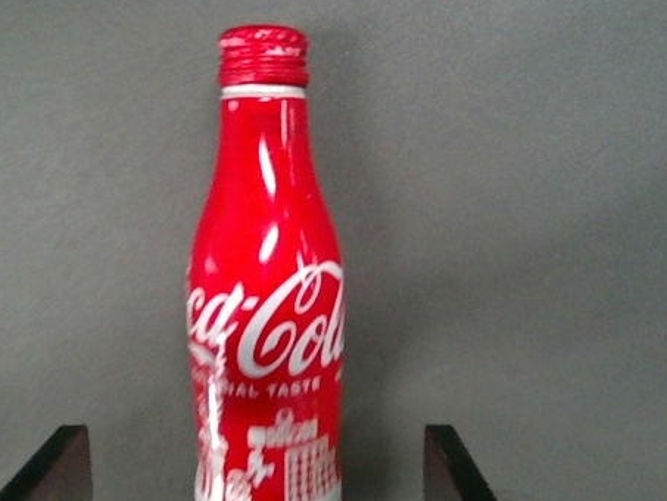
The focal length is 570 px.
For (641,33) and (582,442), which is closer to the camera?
(641,33)

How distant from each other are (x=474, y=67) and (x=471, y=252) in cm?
6.6

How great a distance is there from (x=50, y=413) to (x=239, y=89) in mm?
153

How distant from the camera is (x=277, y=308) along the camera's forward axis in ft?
0.528

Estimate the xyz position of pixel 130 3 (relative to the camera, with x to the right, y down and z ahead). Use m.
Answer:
(-0.072, -0.088, 0.194)

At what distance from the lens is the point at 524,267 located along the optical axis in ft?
0.699

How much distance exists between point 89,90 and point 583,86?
17.5 centimetres

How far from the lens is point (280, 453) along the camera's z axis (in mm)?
171

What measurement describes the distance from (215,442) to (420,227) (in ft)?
0.336

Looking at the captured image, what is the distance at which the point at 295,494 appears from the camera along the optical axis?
0.176 meters

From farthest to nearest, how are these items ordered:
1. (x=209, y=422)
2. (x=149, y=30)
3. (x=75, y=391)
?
(x=75, y=391)
(x=149, y=30)
(x=209, y=422)

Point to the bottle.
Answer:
(262, 358)

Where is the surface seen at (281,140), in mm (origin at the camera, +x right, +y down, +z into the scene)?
(-15, -32, 166)

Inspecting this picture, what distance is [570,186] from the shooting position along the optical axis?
20.8 cm

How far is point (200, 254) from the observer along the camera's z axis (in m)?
0.168

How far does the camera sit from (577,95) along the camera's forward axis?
202mm

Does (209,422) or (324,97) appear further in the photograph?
(324,97)

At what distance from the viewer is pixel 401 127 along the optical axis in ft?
0.667
